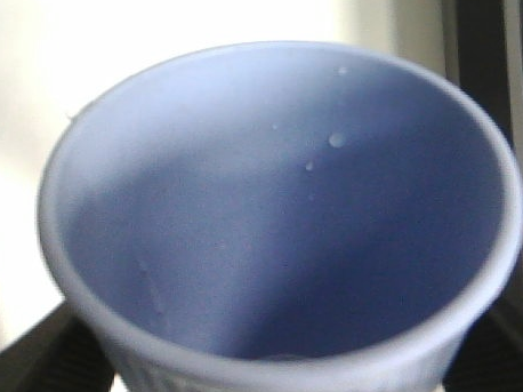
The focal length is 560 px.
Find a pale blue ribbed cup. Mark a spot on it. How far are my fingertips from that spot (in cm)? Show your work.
Where the fingertips would meet: at (286, 317), depth ~ 11.7 cm
Pale blue ribbed cup: at (282, 222), depth ~ 13.8 cm
Forward = object depth - fingertip depth = 13.8 - 11.7 = 2.1 cm
Right of the fingertips ~ -0.1 cm
Down from the fingertips ~ -1.8 cm
Total distance = sqrt(forward**2 + right**2 + down**2) = sqrt(2.1**2 + (-0.1)**2 + (-1.8)**2) = 2.8 cm
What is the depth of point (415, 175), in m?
0.12
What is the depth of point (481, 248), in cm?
9.3
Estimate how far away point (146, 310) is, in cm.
12.3
